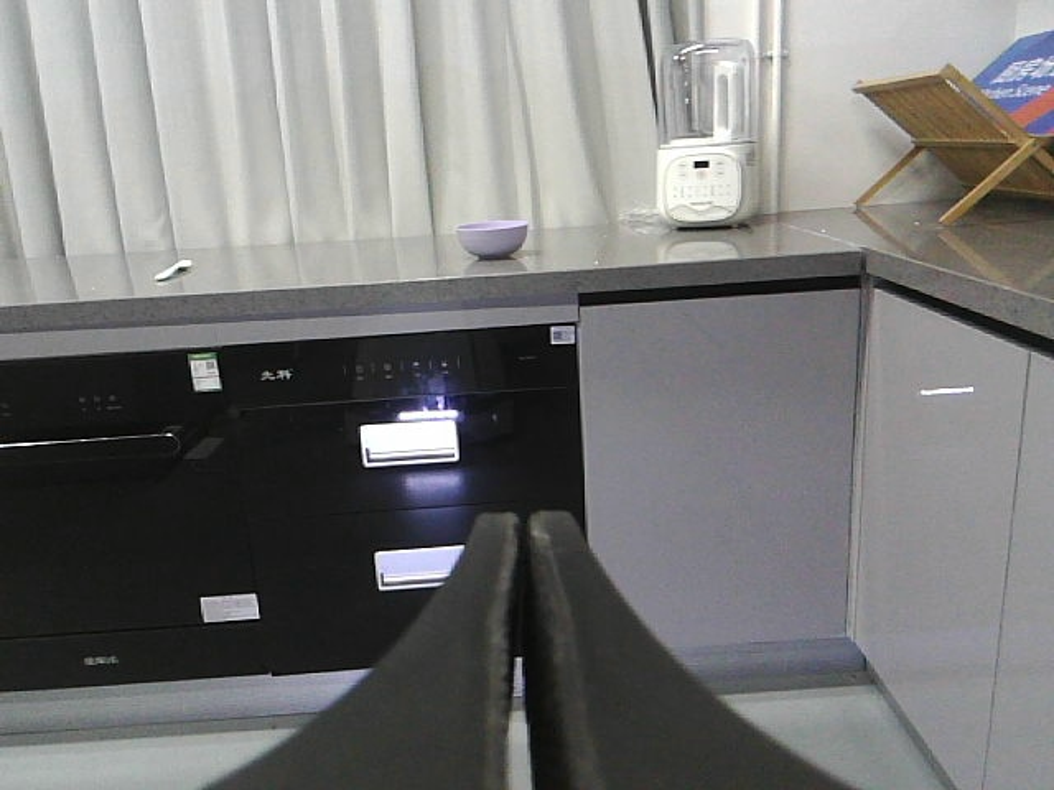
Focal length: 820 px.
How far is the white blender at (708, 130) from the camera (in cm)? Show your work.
Actual size ≈ 36.1 cm
Endpoints: (708, 41), (708, 224)
Size in the image = 224 - 41 = 183 px
Depth = focal length · actual size / size in the image = 820 · 36.1 / 183 = 161.8 cm
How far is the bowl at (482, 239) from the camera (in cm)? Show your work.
Actual size ≈ 11.5 cm
Endpoints: (458, 239), (524, 239)
Size in the image = 524 - 458 = 66 px
Depth = focal length · actual size / size in the image = 820 · 11.5 / 66 = 142.9 cm
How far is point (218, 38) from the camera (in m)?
1.785
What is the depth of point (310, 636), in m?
1.499
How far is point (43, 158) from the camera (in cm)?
189.7
